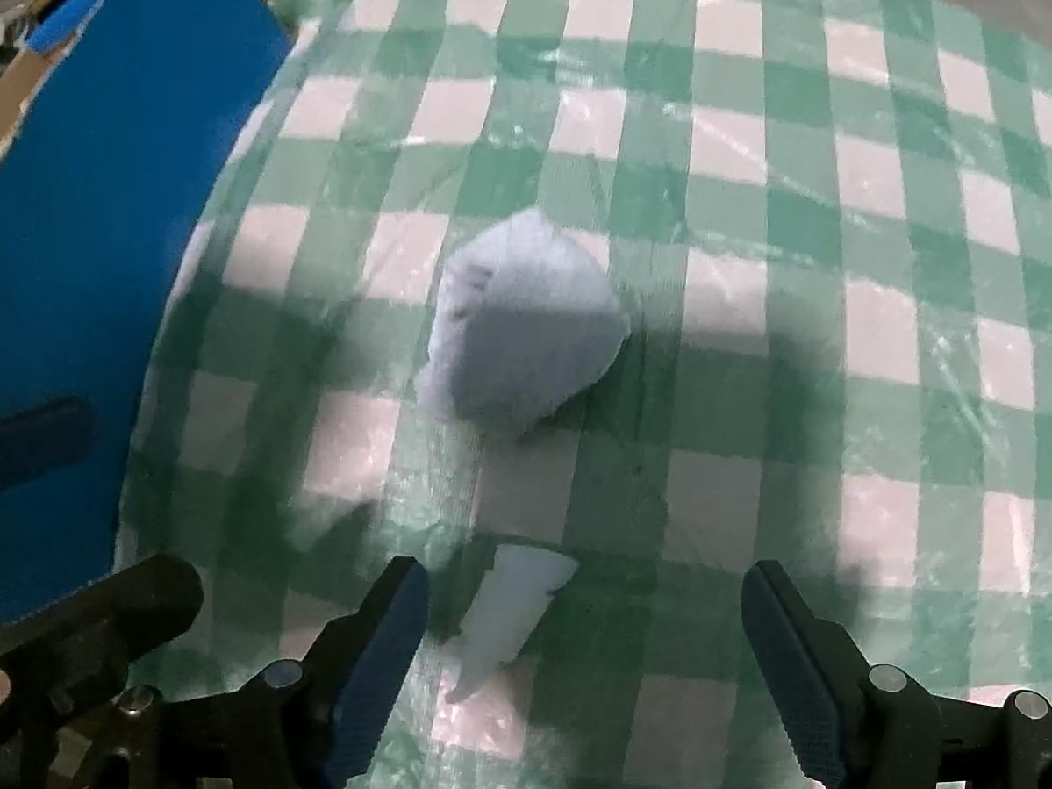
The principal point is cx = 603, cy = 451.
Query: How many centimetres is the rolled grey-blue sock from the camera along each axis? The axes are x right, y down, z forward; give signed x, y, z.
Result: (-1.6, -2.7, 14.1)
